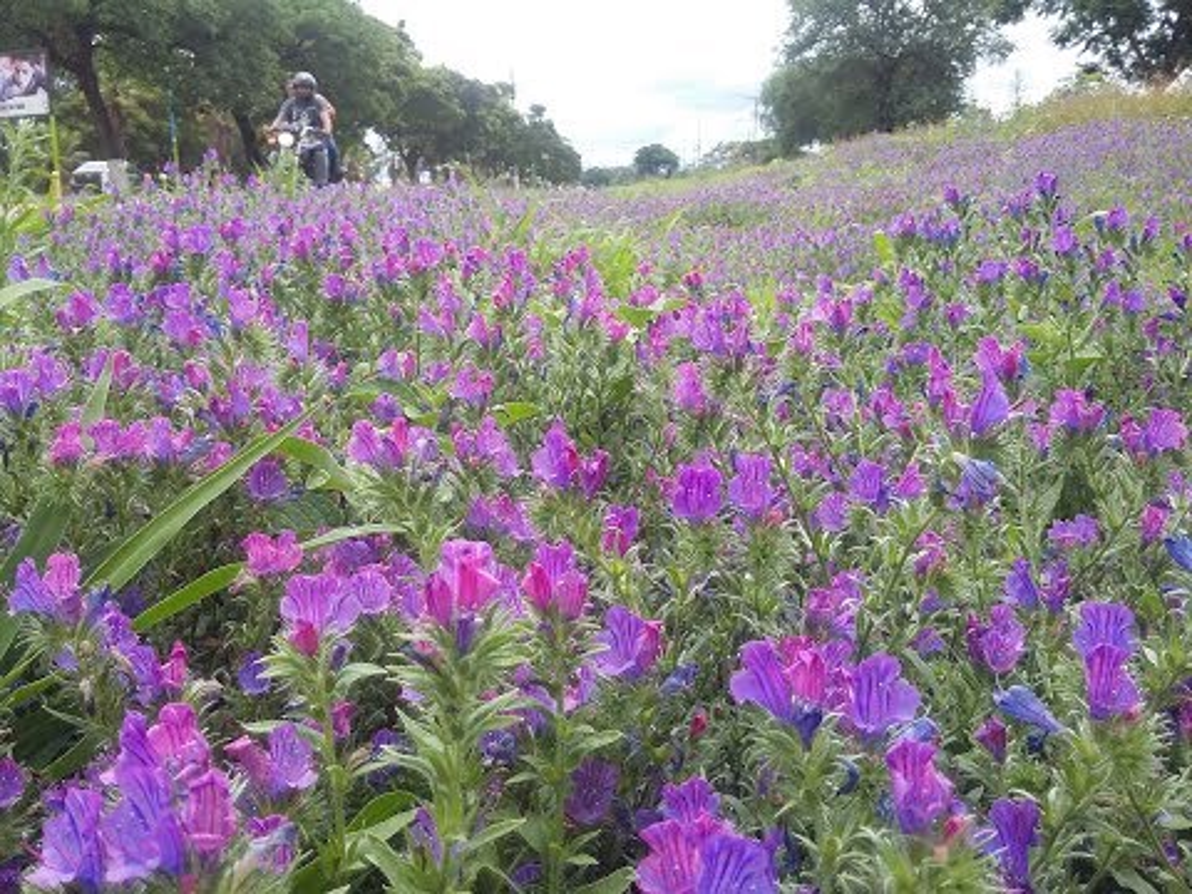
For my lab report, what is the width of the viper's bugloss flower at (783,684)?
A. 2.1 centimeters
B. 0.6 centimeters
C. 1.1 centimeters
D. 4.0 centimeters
A. 2.1 centimeters
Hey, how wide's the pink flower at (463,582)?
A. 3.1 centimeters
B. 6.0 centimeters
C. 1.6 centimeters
C. 1.6 centimeters
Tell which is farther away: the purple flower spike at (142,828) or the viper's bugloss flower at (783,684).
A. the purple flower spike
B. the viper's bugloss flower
B. the viper's bugloss flower
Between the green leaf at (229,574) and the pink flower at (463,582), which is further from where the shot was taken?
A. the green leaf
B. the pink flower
A. the green leaf
